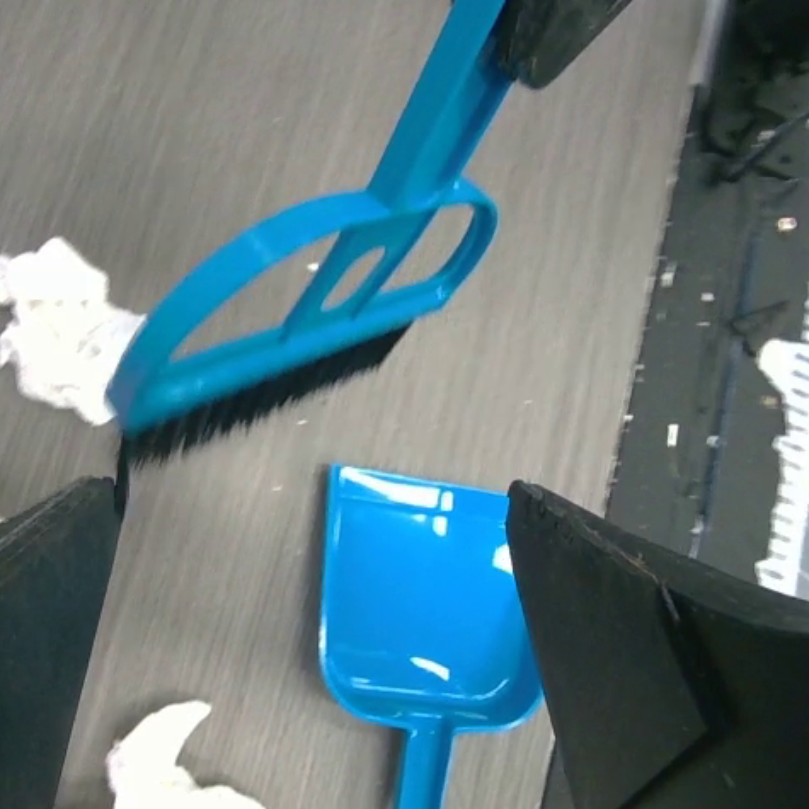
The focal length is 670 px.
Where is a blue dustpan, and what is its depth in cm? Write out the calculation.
Location: (424, 654)
Edges: (394, 475), (447, 768)
Apparent size = √((447 − 394)² + (768 − 475)²) = 298 px
Actual size ≈ 13.6 cm
Distance = focal length × actual size / apparent size = 670 × 13.6 / 298 = 30.6 cm
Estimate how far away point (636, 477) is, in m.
0.37
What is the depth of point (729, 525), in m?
0.37
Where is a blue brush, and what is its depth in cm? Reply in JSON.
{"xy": [172, 401], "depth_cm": 13.2}
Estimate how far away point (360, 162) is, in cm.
35.6
